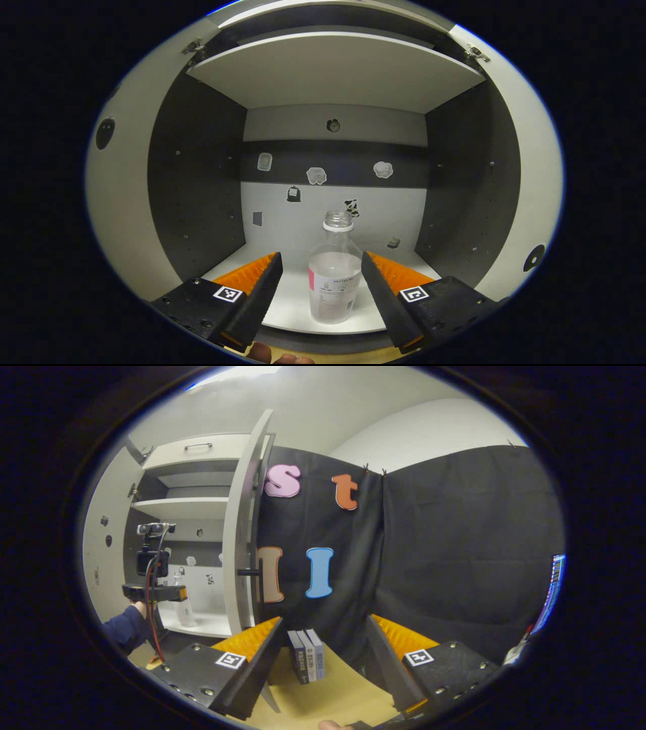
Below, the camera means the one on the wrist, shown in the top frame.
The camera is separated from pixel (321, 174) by 372 mm.
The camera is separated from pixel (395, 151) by 348 mm.
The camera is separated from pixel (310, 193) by 377 mm.
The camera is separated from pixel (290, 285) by 245 mm.
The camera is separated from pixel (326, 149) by 367 mm.
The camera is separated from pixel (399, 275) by 92 mm.
